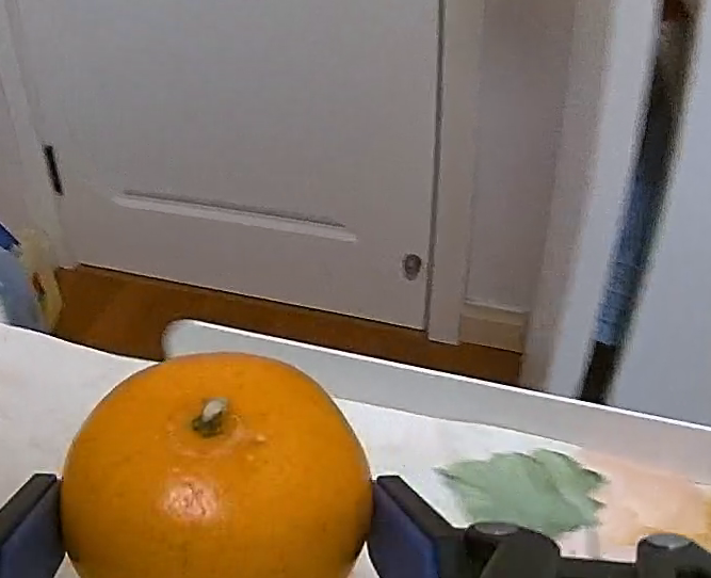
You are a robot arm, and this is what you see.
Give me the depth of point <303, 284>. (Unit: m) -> 1.51 m
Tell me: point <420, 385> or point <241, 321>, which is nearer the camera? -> point <420, 385>
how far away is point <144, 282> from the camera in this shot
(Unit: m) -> 1.62 m
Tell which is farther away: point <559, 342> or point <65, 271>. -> point <65, 271>
